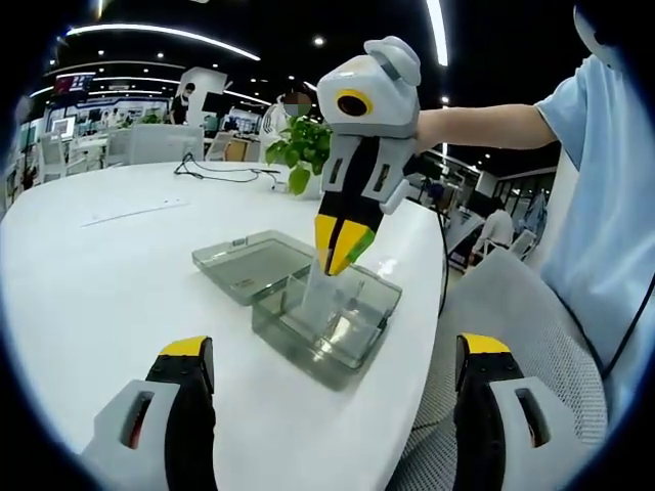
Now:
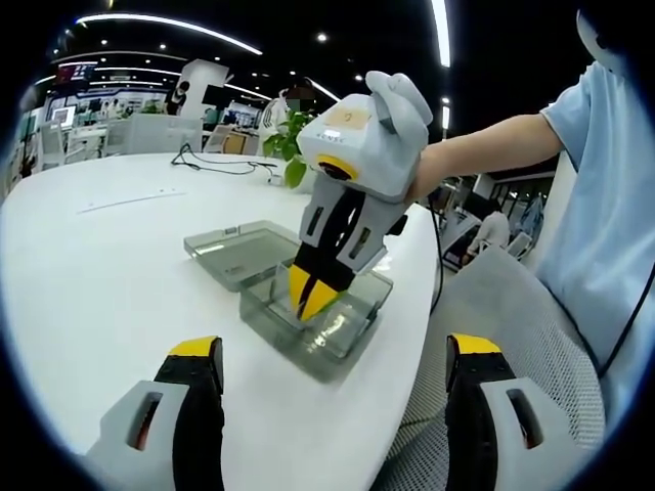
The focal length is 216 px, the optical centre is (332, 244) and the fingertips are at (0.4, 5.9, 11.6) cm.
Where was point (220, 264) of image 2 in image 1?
[230, 277]
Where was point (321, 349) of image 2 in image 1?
[329, 356]
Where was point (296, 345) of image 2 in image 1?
[307, 354]
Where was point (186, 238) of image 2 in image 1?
[194, 252]
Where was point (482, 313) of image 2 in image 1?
[489, 316]
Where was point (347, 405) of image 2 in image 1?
[359, 412]
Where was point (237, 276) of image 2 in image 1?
[248, 290]
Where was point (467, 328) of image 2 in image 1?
[475, 330]
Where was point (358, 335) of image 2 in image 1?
[370, 344]
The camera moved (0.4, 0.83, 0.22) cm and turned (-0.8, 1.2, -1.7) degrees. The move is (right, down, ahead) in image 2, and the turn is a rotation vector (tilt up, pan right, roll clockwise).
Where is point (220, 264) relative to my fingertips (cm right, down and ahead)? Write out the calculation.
Match in image 1: (230, 277)
Lens distortion: small
Corrected for the turn = (230, 277) rotated by (0.8, -1.2, 1.7) degrees = (224, 271)
Disparity in y = 271 − 264 = 7 px, too small to triangulate
Depth by eye ≈ 22.0 cm
Right of the camera ≈ -12.7 cm
Down from the camera ≈ 2.3 cm
Offset = (right, down, depth) − fingertips = (-12.7, 2.3, 22.0) − (0.4, 5.9, 11.6) = (-13.1, -3.6, 10.4) cm
Between the fingers? no
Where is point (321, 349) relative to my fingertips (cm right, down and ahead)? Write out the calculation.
Match in image 1: (329, 356)
Lens distortion: small
Corrected for the turn = (329, 356) rotated by (0.8, -1.2, 1.7) degrees = (321, 352)
Disparity in y = 352 − 349 = 3 px, too small to triangulate
Depth by eye ≈ 14.8 cm
Right of the camera ≈ -0.8 cm
Down from the camera ≈ 7.9 cm
Offset = (right, down, depth) − fingertips = (-0.8, 7.9, 14.8) − (0.4, 5.9, 11.6) = (-1.2, 2.0, 3.2) cm
Between the fingers? no
